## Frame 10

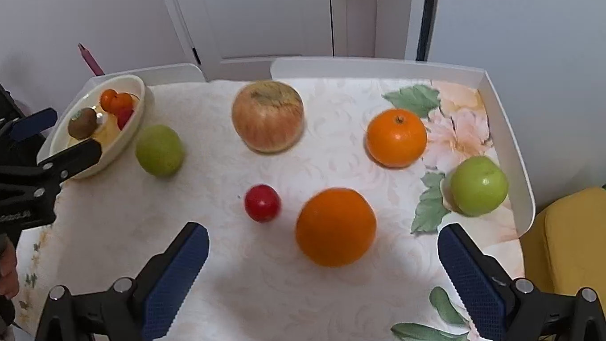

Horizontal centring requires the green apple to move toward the left.
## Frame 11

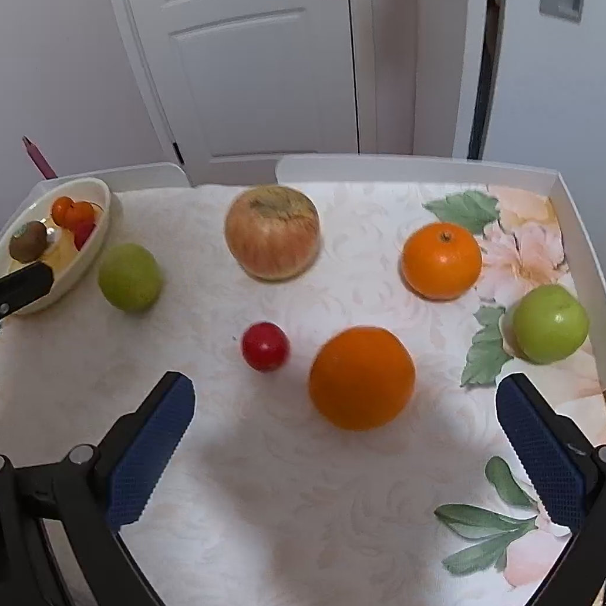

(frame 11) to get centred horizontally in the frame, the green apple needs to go left.
